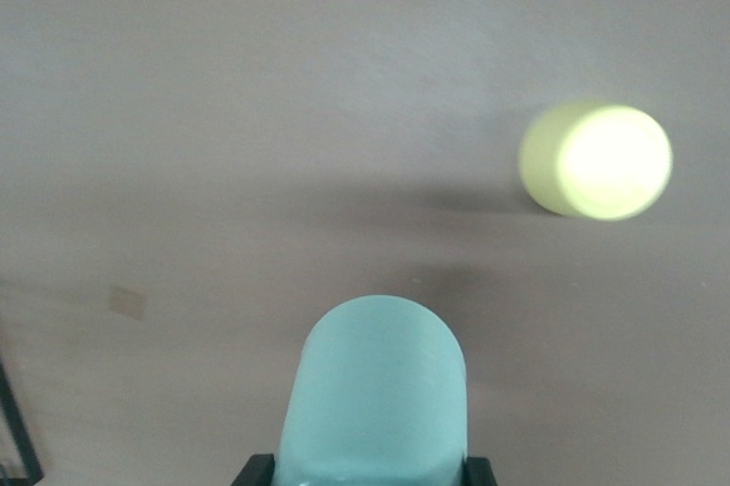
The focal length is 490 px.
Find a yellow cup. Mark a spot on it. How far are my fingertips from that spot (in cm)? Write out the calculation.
Where the fingertips would meet: pixel (373, 480), depth ≈ 16.4 cm
Yellow cup: pixel (597, 161), depth ≈ 24.8 cm
Ahead = object depth − fingertip depth = 24.8 − 16.4 = 8.4 cm
Right of the fingertips ≈ 10.9 cm
Down from the fingertips ≈ -13.2 cm
Distance = √(ahead² + right² + down²) = √(8.4² + 10.9² + (-13.2)²) = 19.1 cm
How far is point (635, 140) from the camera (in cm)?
24.1
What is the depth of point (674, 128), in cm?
31.3
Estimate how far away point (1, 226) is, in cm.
38.1
